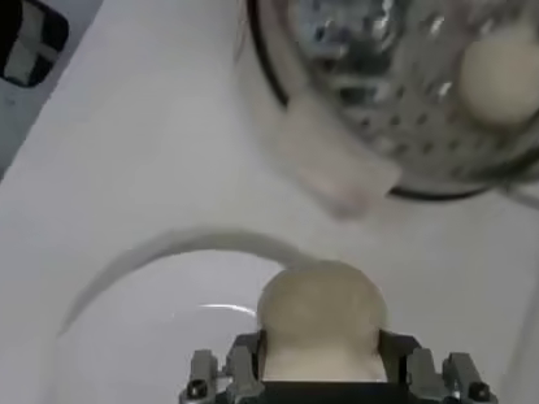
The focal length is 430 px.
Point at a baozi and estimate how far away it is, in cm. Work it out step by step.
Pixel: (507, 73)
Endpoints: (486, 37), (527, 119)
Apparent size = √((527 - 486)² + (119 - 37)²) = 92 px
Actual size ≈ 7.4 cm
Distance from the camera = focal length × actual size / apparent size = 430 × 7.4 / 92 = 34.6 cm
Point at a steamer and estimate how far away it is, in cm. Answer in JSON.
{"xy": [403, 91], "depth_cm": 33.9}
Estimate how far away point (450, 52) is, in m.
0.35
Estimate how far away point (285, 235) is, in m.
0.46
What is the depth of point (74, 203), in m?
0.40
